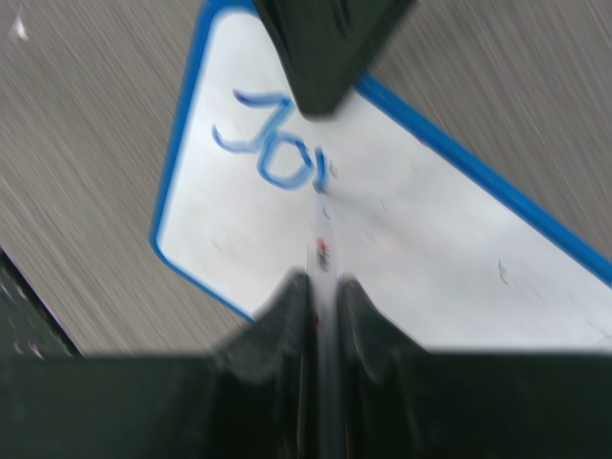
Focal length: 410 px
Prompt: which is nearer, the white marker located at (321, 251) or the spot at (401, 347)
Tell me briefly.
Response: The spot at (401, 347).

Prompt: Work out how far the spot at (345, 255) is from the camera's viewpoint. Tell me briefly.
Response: 8.2 inches, roughly.

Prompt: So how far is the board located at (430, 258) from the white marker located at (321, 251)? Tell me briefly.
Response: I get 2.5 inches.

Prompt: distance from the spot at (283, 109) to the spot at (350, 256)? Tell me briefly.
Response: roughly 3.2 inches

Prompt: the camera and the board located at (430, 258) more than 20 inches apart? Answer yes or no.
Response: No

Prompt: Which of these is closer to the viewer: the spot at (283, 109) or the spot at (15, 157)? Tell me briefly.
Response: The spot at (283, 109), by the look of it.

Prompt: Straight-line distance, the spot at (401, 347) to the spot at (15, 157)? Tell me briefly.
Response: It comes to 13.1 inches.

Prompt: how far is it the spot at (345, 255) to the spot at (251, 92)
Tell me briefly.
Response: Just about 3.5 inches.

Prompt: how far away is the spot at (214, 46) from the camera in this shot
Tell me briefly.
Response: 6.1 inches or so.

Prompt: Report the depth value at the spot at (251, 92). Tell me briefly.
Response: 6.5 inches from the camera.

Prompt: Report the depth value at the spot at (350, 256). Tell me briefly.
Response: 8.1 inches from the camera.

